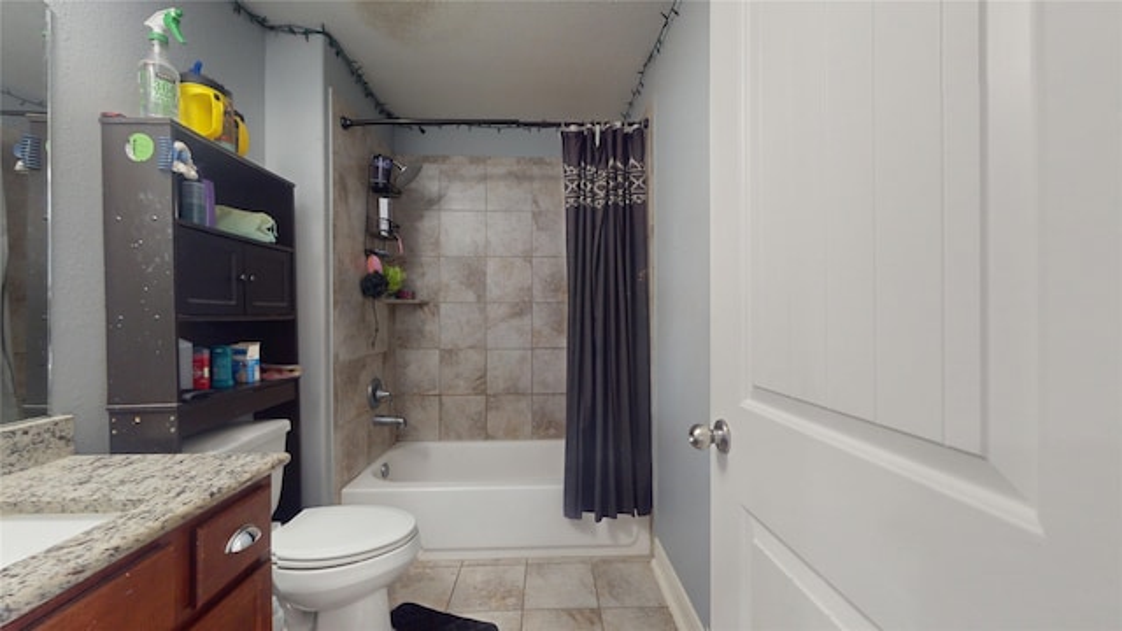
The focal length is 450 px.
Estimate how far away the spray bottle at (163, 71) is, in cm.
121.7
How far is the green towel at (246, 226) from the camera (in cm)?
149.9
